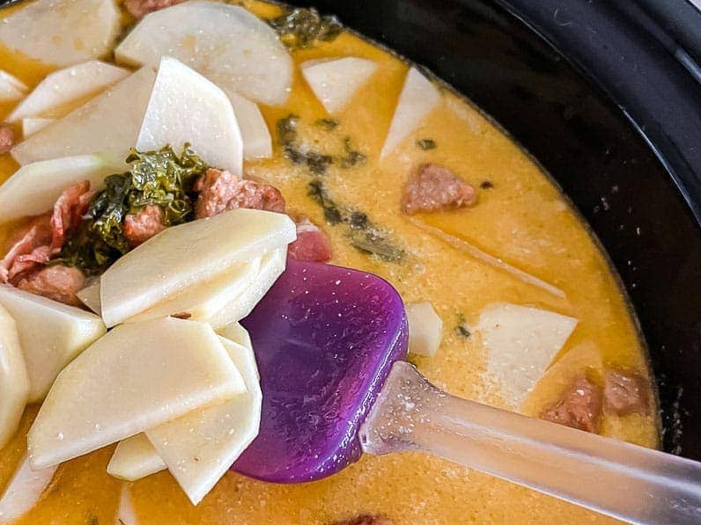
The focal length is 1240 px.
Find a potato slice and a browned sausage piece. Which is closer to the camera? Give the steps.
Potato slice: pixel (132, 388), depth ≈ 31.5 cm
Browned sausage piece: pixel (233, 194), depth ≈ 36.5 cm
Depths: 31.5 < 36.5
Closer: potato slice
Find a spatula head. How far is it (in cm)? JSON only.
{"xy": [320, 368], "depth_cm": 33.3}
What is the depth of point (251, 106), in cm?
40.1
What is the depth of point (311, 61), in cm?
42.2
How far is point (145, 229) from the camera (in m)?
0.352
